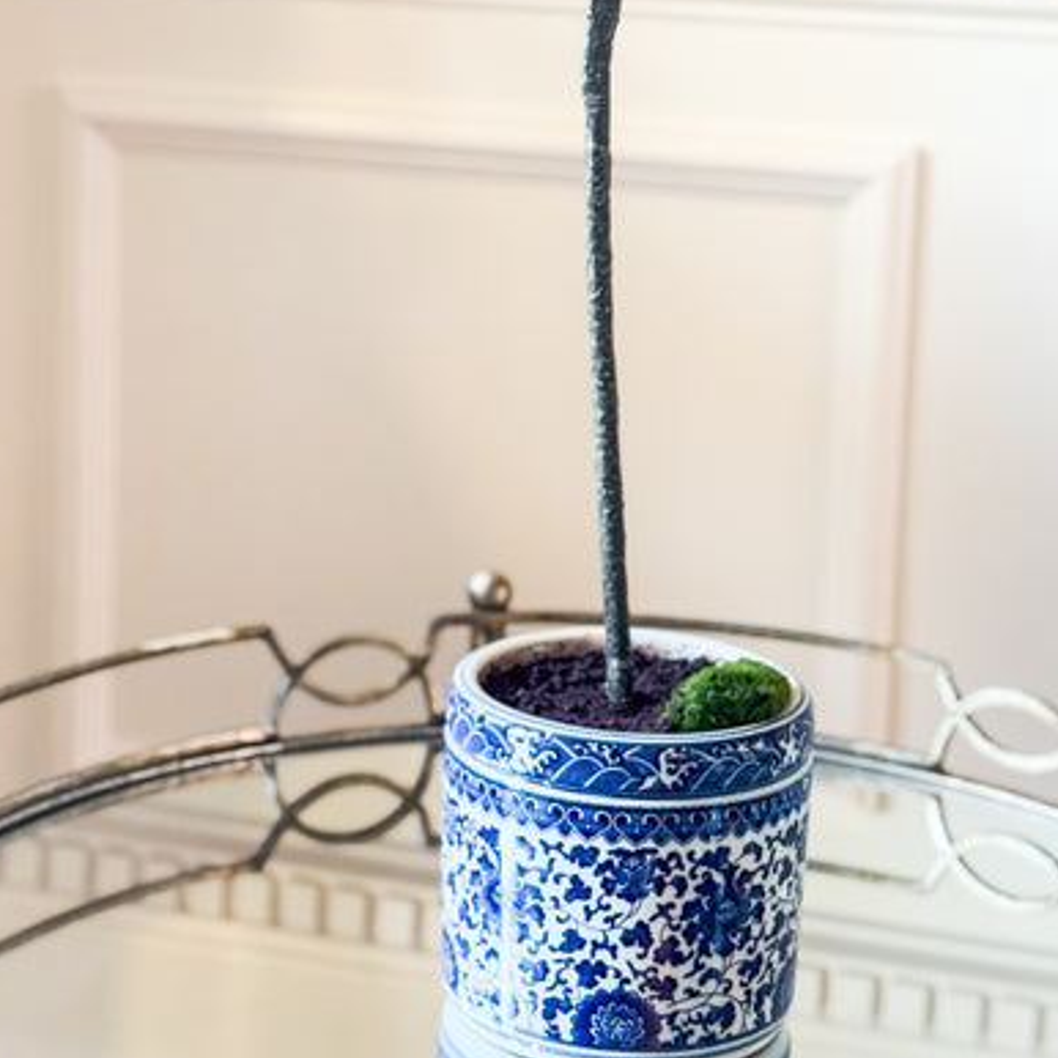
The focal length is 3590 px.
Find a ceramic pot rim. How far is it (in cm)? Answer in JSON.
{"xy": [642, 642], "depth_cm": 140.8}
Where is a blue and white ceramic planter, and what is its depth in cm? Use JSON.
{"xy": [623, 878], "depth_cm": 129.7}
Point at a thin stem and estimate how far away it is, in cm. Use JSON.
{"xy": [604, 291], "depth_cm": 133.8}
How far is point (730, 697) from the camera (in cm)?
132.8
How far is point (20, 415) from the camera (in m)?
2.098
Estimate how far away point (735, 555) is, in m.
1.988
